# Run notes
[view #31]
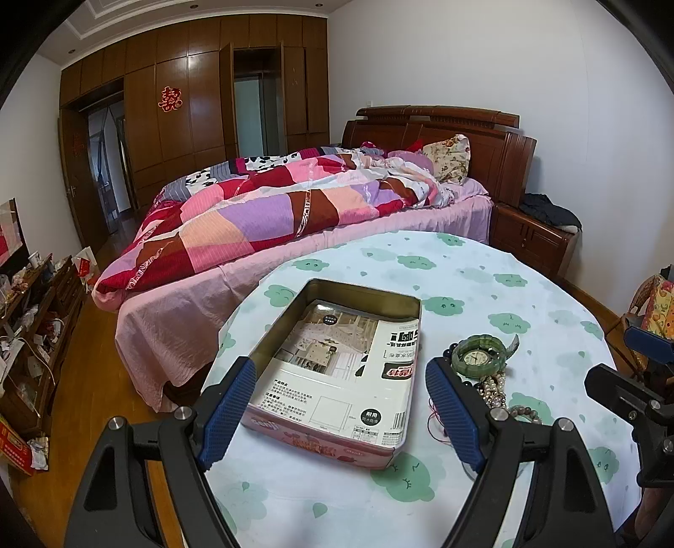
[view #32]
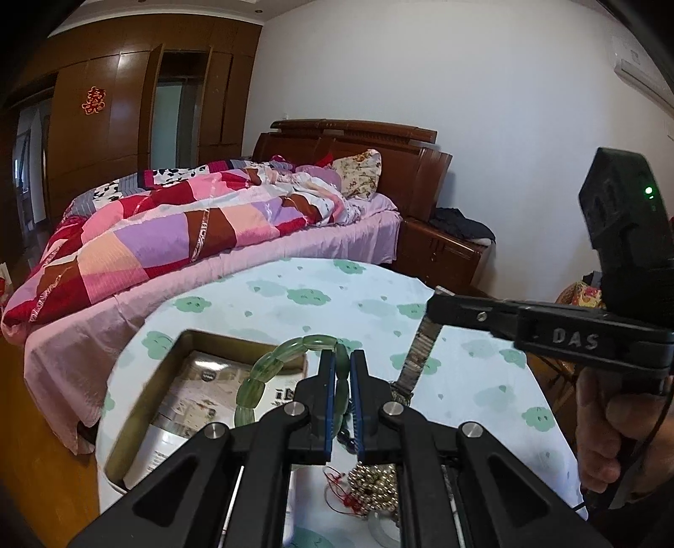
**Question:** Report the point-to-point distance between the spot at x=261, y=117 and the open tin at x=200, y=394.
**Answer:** 3323mm

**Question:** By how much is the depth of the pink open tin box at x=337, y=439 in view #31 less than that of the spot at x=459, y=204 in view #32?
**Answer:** 1416mm

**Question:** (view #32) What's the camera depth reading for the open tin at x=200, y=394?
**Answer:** 235mm

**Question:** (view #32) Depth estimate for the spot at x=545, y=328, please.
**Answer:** 78mm

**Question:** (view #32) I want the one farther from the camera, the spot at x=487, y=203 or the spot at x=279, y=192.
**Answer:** The spot at x=487, y=203

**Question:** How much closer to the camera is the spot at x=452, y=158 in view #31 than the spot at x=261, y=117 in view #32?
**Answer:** 1152mm

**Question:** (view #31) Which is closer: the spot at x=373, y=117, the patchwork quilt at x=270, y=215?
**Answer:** The patchwork quilt at x=270, y=215

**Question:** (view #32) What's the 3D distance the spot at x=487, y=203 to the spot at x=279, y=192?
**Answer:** 1299mm

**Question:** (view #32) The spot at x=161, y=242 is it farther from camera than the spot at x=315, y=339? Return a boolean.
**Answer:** True

